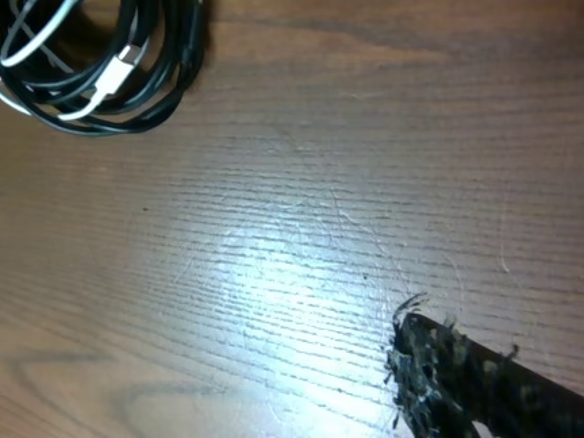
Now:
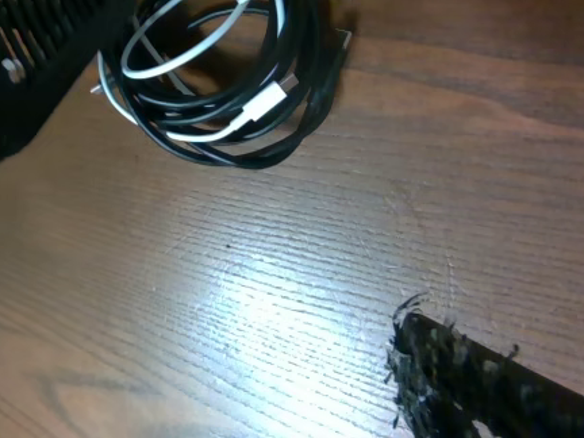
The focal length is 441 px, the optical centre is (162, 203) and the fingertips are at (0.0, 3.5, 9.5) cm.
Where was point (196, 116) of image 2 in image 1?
[74, 89]
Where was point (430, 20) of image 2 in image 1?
out of view
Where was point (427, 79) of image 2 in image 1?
[288, 21]
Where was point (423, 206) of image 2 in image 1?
[304, 144]
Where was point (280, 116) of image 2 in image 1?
[154, 78]
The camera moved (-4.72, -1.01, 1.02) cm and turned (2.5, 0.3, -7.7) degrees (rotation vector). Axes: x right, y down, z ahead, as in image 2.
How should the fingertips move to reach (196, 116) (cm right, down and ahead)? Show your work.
Same point in image 1: (74, 89)
Lens distortion: small
Corrected for the turn = (74, 89) rotated by (-2.5, -0.3, 7.7) degrees = (87, 98)
Shift in x = 87 - 196 = -109 px
Pixels from centre = 87 - 162 = -75 px
Depth = (focal length * move right - pixels from centre * move ahead) / shift = (441 * (-4.72) - (-75) * 1.02) / (-109) = (-2081.52 - (-76.5)) / (-109) = -2005.02 / (-109) = 18.4 cm
Right of the camera = (x - centre x) * depth / focal length = (196 - 162) * 18.4 / 441 = 1.4 cm
Down from the camera = (y - centre y) * depth / focal length = (116 - 203) * 18.4 / 441 = -3.6 cm
From the fingertips = (right, down, depth) - fingertips = (1.4, -3.6, 18.4) - (0.0, 3.5, 9.5) = (1.4, -7.1, 8.9) cm
If I closed now, would that point be between the fingertips? no
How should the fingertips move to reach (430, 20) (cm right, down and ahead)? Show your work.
Same point in image 1: out of view, so can't triangulate
Depth by eye: about 17.4 cm
Right of the camera = (x - centre x) * depth / focal length = (430 - 162) * 17.4 / 441 = 10.6 cm
Down from the camera = (y - centre y) * depth / focal length = (20 - 203) * 17.4 / 441 = -7.2 cm
From the fingertips = (right, down, depth) - fingertips = (10.6, -7.2, 17.4) - (0.0, 3.5, 9.5) = (10.6, -10.7, 7.9) cm
If I closed now, would that point be between the fingertips? no
